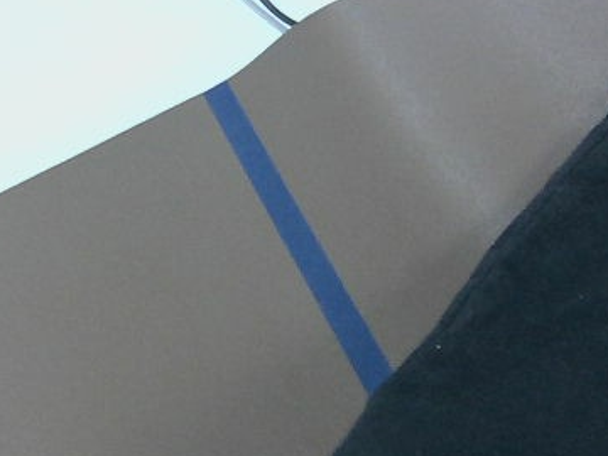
Q: What's the depth to the point at (326, 171)? Roughly is fine. Spell it out.
A: eleven inches
Q: What's the spatial distance between the point at (29, 380) and the point at (343, 223)? Roughly is fine. Spell it out.
A: five inches
Q: I'd like the distance from the camera to the point at (29, 380). Roughly is fine. Spell it out.
A: ten inches
Q: How far back from the lens is the point at (379, 379)? Roughly is fine. Spell it out.
A: nine inches
Q: Camera-to-point at (147, 24) range? Roughly is fine. Spell it out.
A: eighteen inches
Q: what is distance of the point at (343, 223) to the camera
Roughly is fine. Spell it out.
A: ten inches
